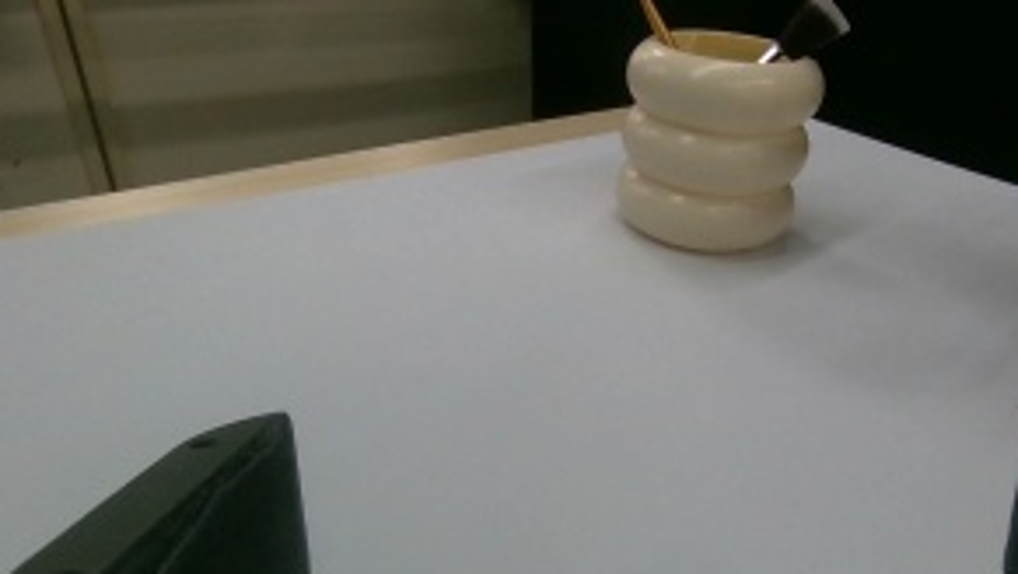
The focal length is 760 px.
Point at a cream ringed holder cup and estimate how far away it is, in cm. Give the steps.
Location: (722, 106)
Edge pixels: (623, 136), (805, 147)
Apparent size = √((805 − 623)² + (147 − 136)²) = 182 px
True size ≈ 9.6 cm
Depth = focal length × true size ÷ apparent size = 760 × 9.6 ÷ 182 = 40.1 cm
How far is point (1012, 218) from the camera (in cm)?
50.5
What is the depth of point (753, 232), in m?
0.41
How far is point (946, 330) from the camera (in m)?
0.37
